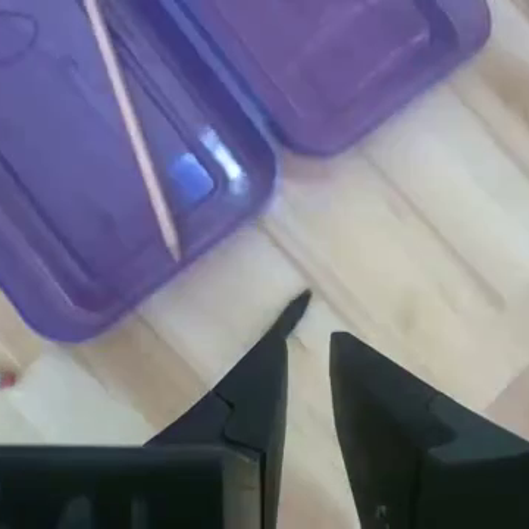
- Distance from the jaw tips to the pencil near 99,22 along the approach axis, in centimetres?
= 18.1
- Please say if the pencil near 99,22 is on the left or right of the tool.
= left
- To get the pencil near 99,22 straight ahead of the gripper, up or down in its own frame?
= up
